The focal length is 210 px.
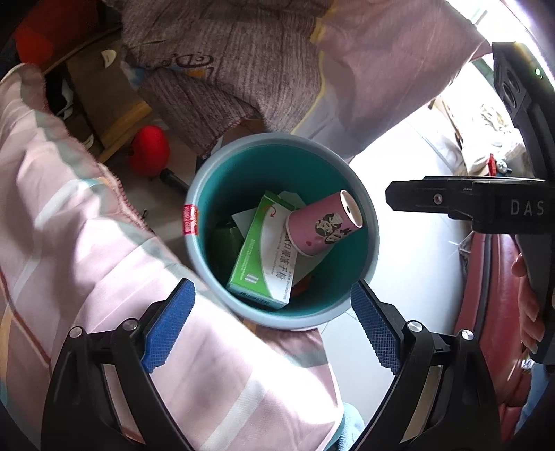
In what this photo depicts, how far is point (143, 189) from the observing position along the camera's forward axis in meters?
0.60

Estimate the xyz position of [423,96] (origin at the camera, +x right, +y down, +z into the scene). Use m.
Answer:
(0.313, -0.266, 0.297)

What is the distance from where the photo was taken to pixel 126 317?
0.10m

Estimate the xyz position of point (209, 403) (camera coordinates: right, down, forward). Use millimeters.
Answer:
(-39, 112, 95)

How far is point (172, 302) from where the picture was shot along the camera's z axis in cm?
8.8

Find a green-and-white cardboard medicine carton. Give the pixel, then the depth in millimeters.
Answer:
[258, 264], 247 millimeters

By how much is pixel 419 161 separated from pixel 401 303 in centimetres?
91.4

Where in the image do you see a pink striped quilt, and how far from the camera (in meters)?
(104,278), 0.095 meters

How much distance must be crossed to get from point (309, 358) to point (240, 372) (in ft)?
0.29

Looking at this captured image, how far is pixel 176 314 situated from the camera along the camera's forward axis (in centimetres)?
9.0

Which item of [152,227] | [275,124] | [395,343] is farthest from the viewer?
[152,227]

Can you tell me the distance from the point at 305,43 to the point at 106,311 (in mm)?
450

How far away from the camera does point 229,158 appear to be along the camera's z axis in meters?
0.24

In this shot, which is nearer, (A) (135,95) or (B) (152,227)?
(A) (135,95)

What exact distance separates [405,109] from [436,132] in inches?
69.48

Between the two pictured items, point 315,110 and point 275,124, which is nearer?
point 275,124

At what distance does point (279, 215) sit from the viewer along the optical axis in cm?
30.3

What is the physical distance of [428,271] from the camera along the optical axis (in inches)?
32.83

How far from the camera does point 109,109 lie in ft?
1.20

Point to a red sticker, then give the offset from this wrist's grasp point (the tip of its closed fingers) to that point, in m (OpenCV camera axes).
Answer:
(191, 219), offset (-0.079, -0.040, 0.070)
